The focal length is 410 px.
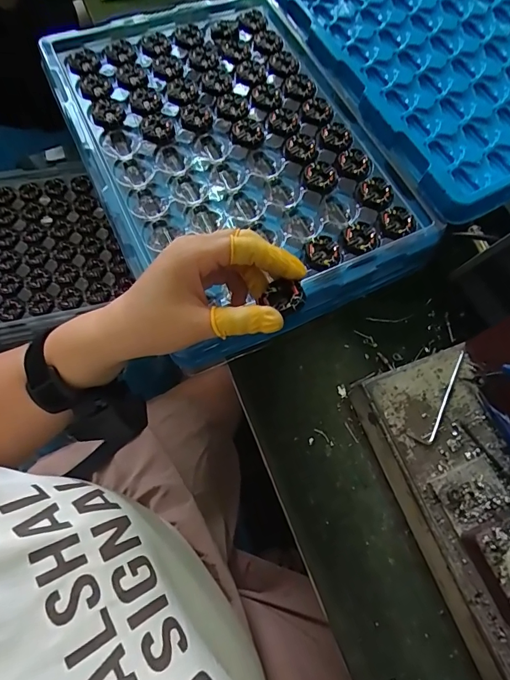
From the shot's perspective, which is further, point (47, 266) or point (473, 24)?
point (47, 266)

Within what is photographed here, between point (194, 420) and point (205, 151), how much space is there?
1.177ft

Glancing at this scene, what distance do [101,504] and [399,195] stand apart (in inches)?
14.19

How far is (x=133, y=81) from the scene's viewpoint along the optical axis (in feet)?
1.397

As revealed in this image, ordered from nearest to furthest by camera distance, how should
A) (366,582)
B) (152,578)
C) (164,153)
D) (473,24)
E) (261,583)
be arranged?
(152,578) → (366,582) → (164,153) → (473,24) → (261,583)

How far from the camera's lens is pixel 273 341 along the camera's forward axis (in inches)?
15.53

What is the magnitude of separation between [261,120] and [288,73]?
76 mm

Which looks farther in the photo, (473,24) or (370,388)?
(473,24)

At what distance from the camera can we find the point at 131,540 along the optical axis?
271mm

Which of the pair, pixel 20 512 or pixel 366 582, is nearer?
pixel 20 512

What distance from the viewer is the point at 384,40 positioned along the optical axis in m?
0.441

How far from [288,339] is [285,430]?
0.087 m

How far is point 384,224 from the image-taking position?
1.232 feet

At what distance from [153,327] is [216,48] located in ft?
1.164

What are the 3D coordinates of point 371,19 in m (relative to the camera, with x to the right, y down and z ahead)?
(0.131, -0.361, 0.456)

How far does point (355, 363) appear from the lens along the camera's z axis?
395 millimetres

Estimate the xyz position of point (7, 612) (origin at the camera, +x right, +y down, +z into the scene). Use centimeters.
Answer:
(-11.8, 13.1, 20.0)

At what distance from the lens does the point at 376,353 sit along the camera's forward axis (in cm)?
39.7

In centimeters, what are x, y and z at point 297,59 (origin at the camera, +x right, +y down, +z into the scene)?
(4.6, -30.5, 44.3)

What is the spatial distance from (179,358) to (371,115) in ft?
0.986

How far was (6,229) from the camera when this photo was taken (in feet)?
2.038

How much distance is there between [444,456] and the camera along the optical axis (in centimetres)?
31.7

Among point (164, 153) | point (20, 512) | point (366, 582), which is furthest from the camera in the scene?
point (164, 153)
